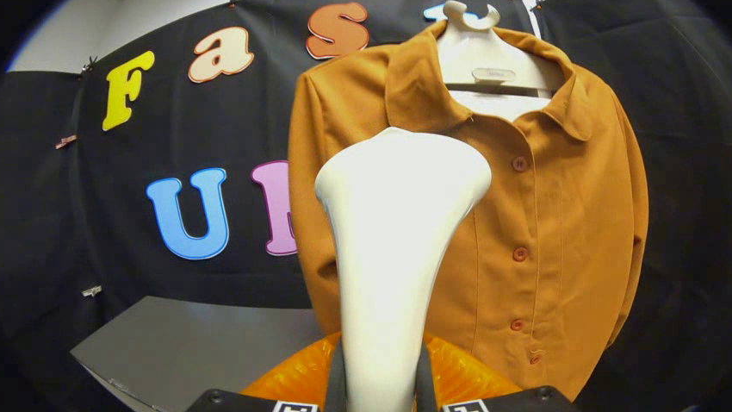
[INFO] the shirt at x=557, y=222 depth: 9.7in
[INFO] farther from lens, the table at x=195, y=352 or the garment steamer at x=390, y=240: the table
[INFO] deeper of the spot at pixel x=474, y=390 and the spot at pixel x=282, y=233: the spot at pixel x=282, y=233
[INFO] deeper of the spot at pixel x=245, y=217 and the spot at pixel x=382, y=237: the spot at pixel x=245, y=217
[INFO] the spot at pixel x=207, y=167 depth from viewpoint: 31.2in
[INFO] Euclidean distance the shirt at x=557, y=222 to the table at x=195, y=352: 21.0in
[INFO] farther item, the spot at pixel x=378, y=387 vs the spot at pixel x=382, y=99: the spot at pixel x=382, y=99
